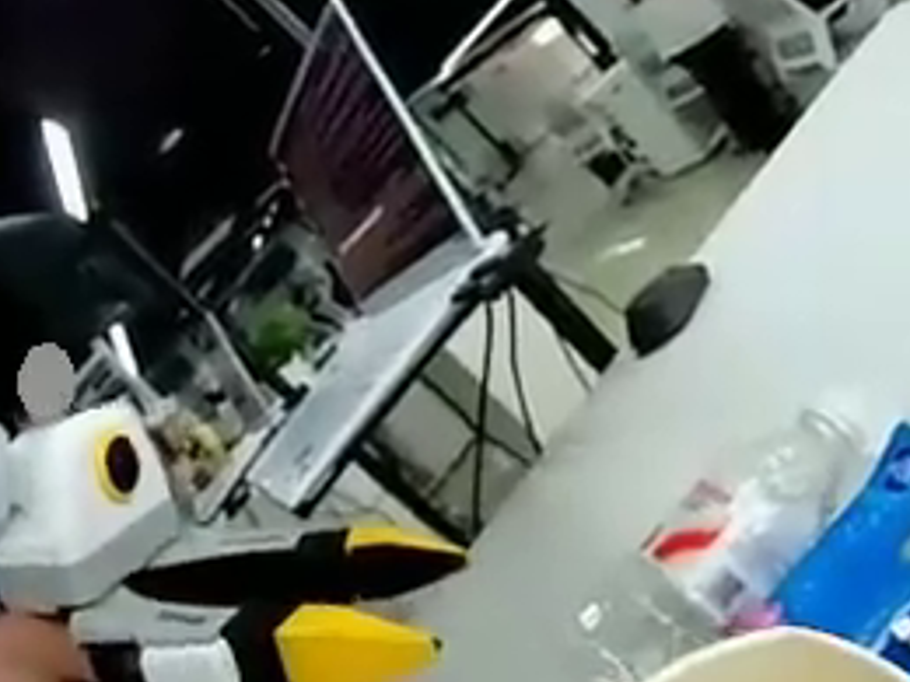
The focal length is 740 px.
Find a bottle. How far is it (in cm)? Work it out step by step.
Position in the image: (705, 575)
Opposite edges: (679, 505), (773, 590)
Size in the image = √((773 - 679)² + (590 - 505)²) = 127 px
Physical size ≈ 5.1 cm
Distance = focal length · physical size / size in the image = 740 · 5.1 / 127 = 29.7 cm
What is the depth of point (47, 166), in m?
3.188
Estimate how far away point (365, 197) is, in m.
0.635
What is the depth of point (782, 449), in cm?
30.0
